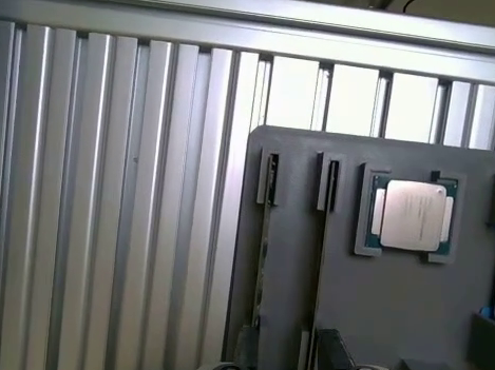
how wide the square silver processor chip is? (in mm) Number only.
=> 47
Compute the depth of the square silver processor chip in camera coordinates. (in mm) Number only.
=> 257
